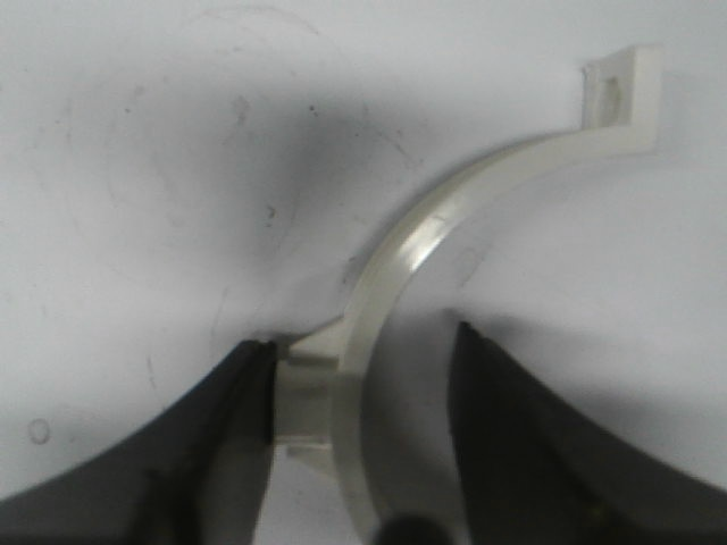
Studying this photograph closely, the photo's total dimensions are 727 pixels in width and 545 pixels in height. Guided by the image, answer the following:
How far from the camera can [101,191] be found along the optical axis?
122 millimetres

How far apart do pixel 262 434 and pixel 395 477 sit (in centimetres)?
4.1

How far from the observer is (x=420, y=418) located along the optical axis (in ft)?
0.434

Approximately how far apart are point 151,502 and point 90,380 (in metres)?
0.073

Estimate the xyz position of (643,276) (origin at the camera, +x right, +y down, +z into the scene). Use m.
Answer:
(0.066, 0.007, 0.134)

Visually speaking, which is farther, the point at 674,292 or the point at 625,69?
the point at 674,292

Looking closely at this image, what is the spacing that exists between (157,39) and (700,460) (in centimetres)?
16.1

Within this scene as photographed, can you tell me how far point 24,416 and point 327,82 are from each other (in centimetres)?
10.0

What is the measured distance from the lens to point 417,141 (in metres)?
0.126

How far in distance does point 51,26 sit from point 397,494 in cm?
12.9

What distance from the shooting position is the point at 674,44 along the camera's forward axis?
130 mm

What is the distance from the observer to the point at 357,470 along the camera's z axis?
4.58 inches

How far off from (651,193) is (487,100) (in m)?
0.045

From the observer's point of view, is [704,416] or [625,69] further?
[704,416]

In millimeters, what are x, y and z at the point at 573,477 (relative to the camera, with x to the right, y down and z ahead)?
(26, 29, 70)

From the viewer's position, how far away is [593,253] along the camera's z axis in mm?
132

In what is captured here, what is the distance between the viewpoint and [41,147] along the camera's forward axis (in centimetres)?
12.0

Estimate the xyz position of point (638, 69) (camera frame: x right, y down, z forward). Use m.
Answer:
(0.054, -0.035, 0.111)

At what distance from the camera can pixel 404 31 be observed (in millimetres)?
124

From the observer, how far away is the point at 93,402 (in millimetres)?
126
